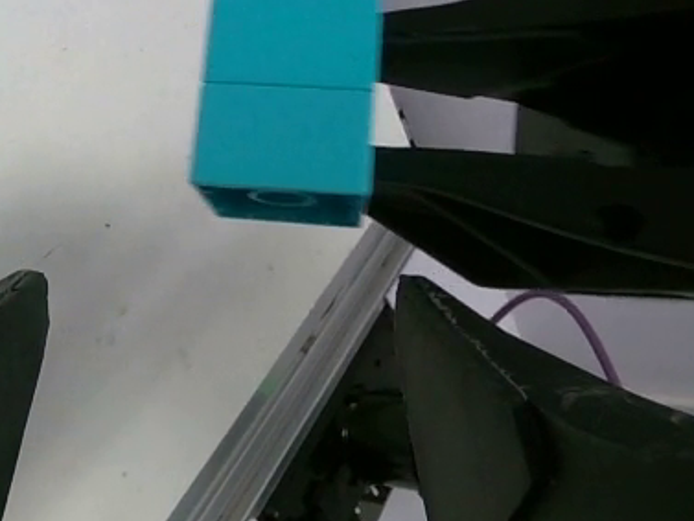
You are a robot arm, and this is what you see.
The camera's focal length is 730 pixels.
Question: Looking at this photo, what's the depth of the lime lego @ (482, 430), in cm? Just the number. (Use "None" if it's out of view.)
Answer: None

Question: Checking: how far is the surface at (54, 415) from my camera right now, in cm? Just the number.
Answer: 32.4

Question: Not the pixel distance, the real one: how far is the surface at (46, 446) from the surface at (56, 514), in cm? Just the number.
Answer: 3.2

